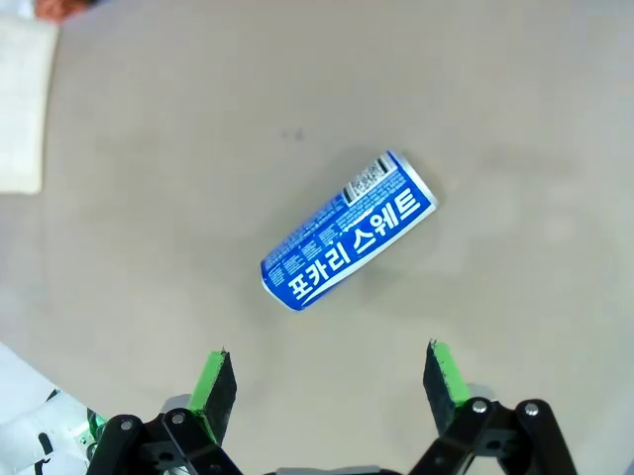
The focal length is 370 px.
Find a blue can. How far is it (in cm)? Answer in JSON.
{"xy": [386, 200], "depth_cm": 23.0}
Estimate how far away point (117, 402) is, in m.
0.427
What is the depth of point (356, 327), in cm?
29.9
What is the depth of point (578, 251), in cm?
23.3
